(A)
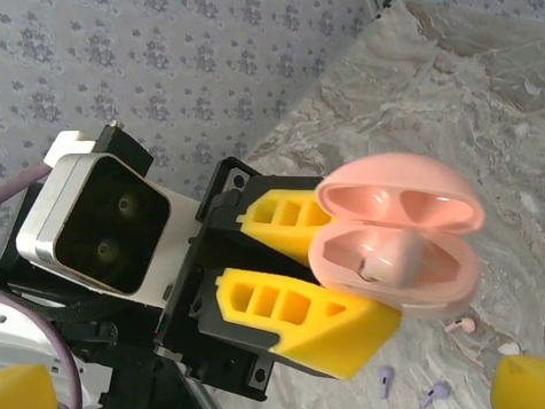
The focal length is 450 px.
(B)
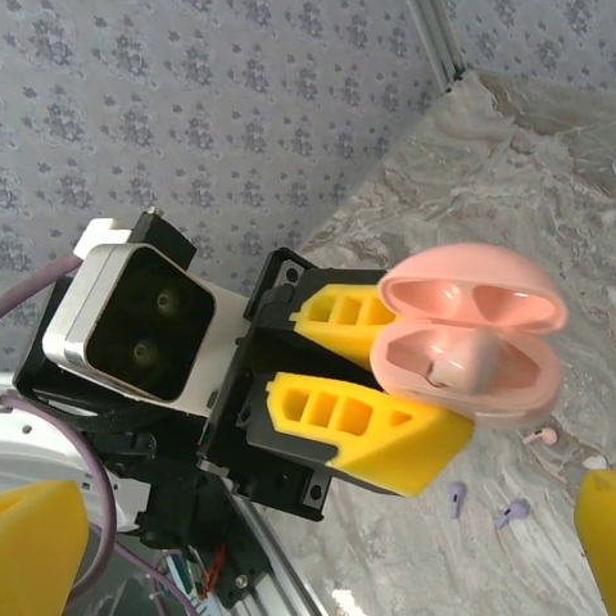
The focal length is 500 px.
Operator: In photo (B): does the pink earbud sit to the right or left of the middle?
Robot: right
